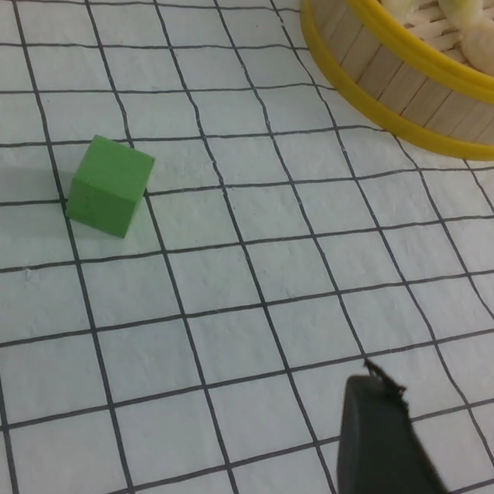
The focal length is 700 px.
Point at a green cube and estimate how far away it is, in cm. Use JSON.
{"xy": [116, 166], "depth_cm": 37.7}
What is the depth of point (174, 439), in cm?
34.0
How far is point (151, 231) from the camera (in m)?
0.403
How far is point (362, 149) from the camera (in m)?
0.499
